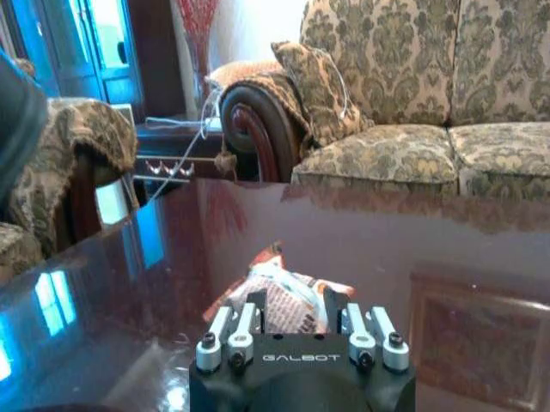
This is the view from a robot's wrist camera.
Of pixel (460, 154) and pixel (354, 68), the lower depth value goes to pixel (460, 154).
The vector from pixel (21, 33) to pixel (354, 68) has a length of 2.390 metres.
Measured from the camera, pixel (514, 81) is 1.122 metres away.
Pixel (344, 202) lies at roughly 0.481 metres from the camera.
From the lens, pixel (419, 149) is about 0.892 metres away.
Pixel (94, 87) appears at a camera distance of 2.138 metres.
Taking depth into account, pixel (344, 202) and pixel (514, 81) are 1.127 metres apart.
